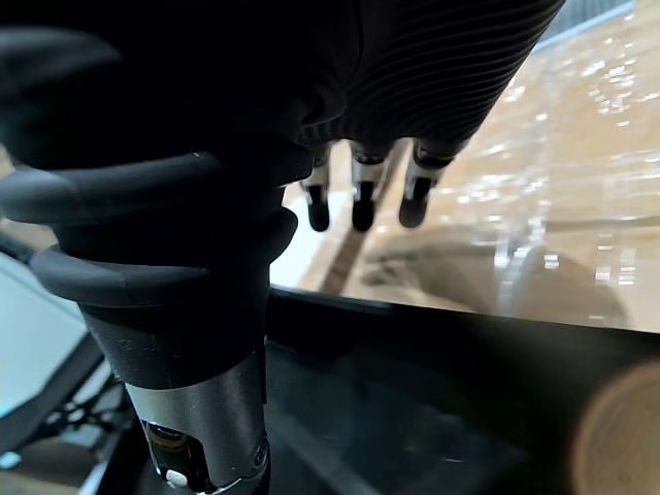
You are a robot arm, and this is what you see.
Between the point at (x=234, y=424) and the point at (x=488, y=409), the lens is nearest to the point at (x=234, y=424).
Straight-line distance, the point at (x=234, y=424) to the point at (x=276, y=185): 6.5 centimeters.
Looking through the camera, the point at (x=276, y=185) is about 6.4 centimeters away.
The segment joining the point at (x=586, y=179) and the point at (x=488, y=409) has a length of 11.1 centimeters.
Of the two, the point at (x=222, y=393) and the point at (x=630, y=224), the farther is the point at (x=630, y=224).
A straight line from the point at (x=462, y=437) to the point at (x=630, y=224) would be 10.8 centimeters long.
The z-distance from the camera to the point at (x=586, y=179) is 14.1 centimeters.
In camera coordinates, the point at (x=462, y=437) has a depth of 12.4 centimeters.
